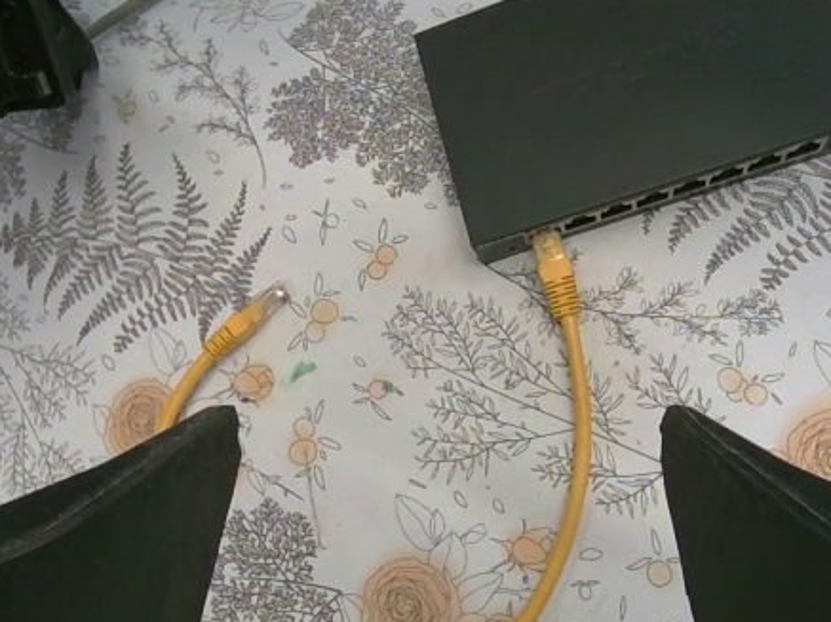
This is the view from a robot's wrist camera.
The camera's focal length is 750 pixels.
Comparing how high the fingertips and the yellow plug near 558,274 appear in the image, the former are lower.
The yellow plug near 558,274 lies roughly 15 cm from the fingertips.
